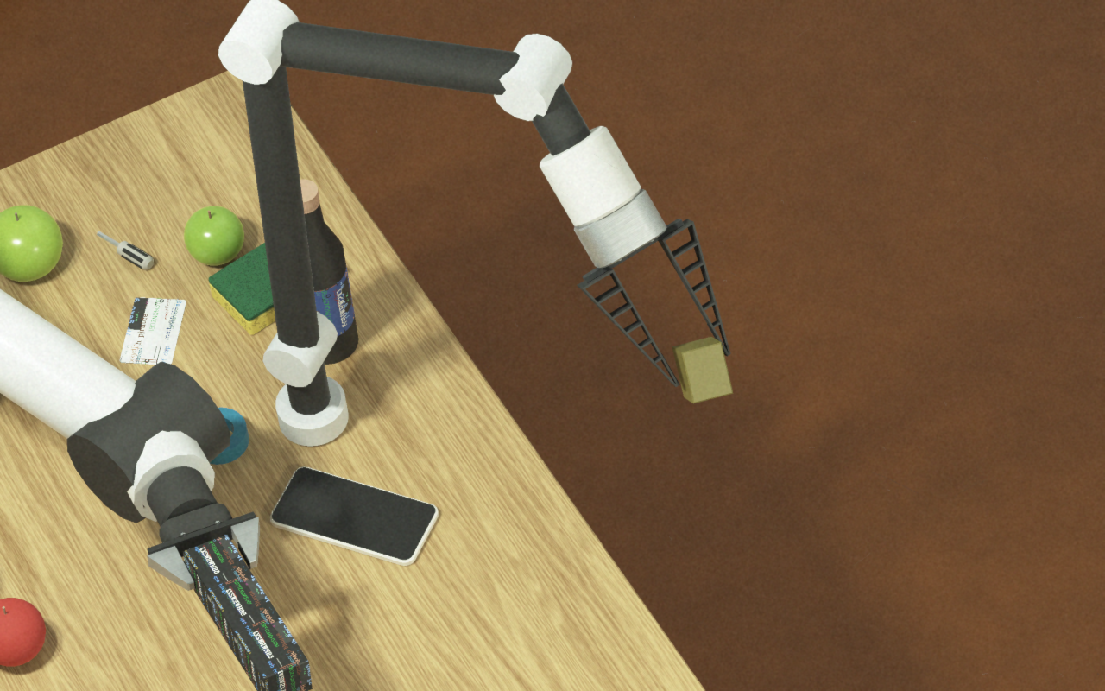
[request] If I drew a straight line from pixel (218, 70) to the card located at (153, 331), how long would it be (metres)?
[reply] 1.33
[request] Tell me if the block located at (702, 370) is beyond 2 metres from the camera.
[reply] yep
[request] what's the real distance the phone located at (354, 516) to pixel (341, 539)
Use metres.
[reply] 0.03
[request] how far away is the screwdriver located at (130, 252) from the camera in this shot
Use metres.
[reply] 4.03
[request] What's the range from the camera to pixel (218, 70) (metres)?
[reply] 5.27
[request] Find out if the phone located at (354, 516) is farther than 7 metres from the camera
[reply] nope
[request] From the camera's point of view, how much farther is pixel (600, 119) than pixel (335, 337) (metres)?
[reply] 1.35
[request] Estimate the camera's range to the card located at (153, 331). Use metres.
[reply] 3.98
